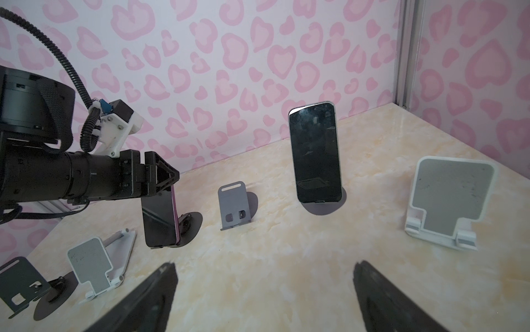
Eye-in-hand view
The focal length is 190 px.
Are you pointing at the phone near x=312, y=119 closely enough that the miss is under 3 centimetres? No
Distance between end-effector fingertips and the white stand near x=98, y=263? ~41.4 centimetres
Please say if the grey stand near x=319, y=209 is on the left or right of the tool. Right
